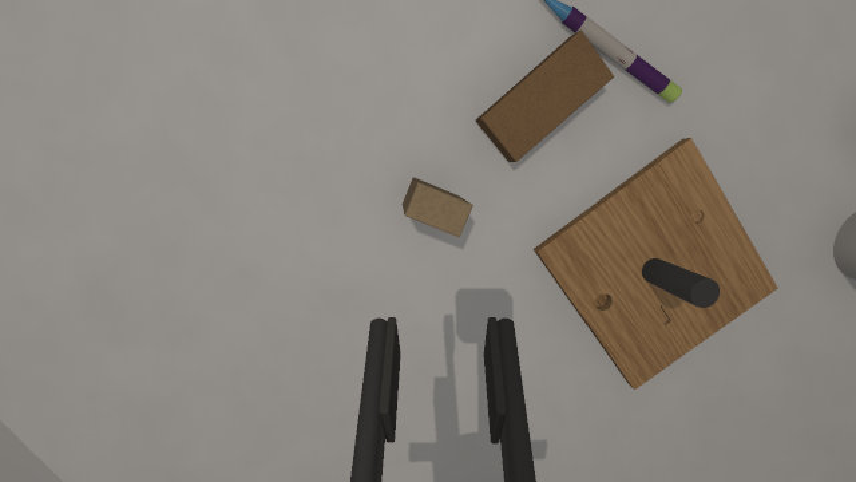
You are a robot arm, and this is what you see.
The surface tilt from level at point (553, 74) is 0 degrees.
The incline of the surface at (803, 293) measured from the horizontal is 0 degrees.
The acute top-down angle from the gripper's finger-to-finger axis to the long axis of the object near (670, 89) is 33 degrees.
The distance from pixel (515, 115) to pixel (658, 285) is 179 mm.
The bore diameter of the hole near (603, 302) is 15 mm.
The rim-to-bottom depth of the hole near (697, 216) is 3 mm.
